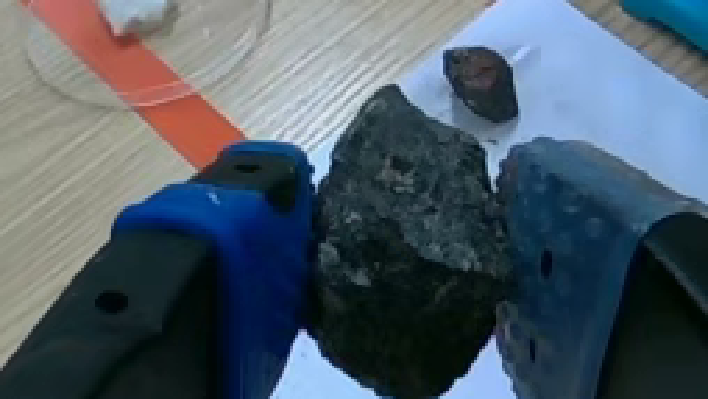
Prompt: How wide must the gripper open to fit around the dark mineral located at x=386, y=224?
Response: 2.3cm

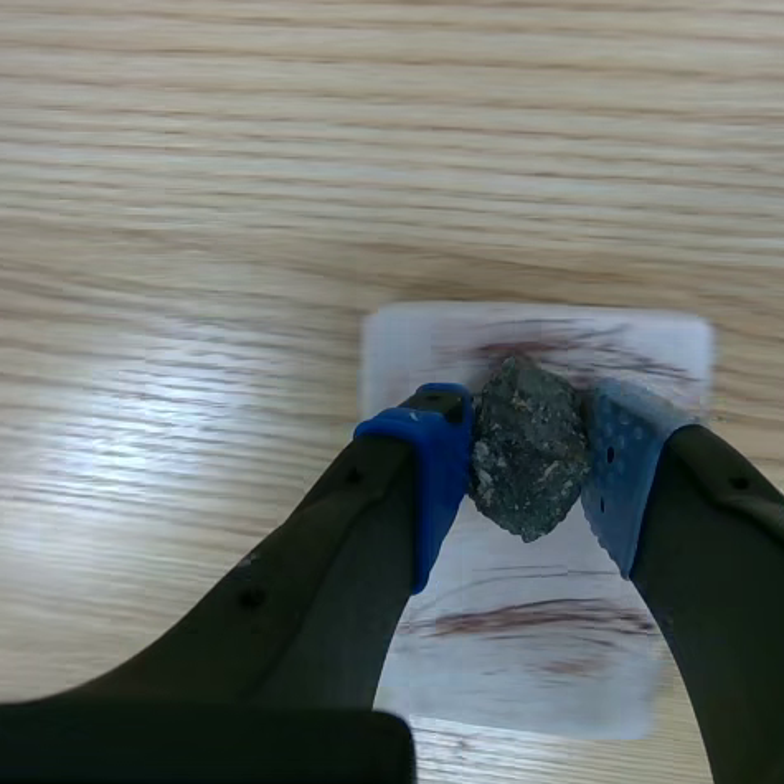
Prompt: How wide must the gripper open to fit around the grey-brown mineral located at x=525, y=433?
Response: 2.3cm

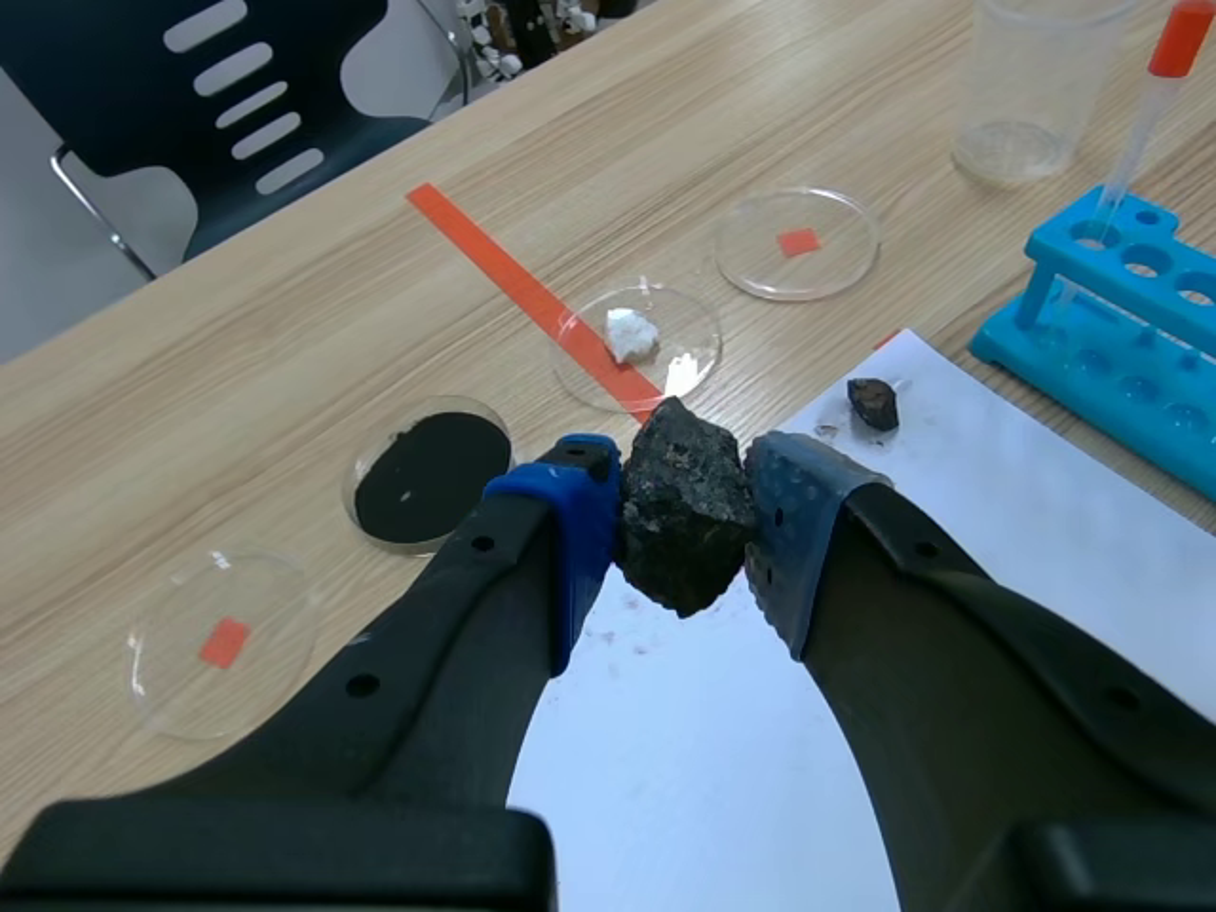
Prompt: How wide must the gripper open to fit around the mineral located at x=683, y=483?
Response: 2.7cm

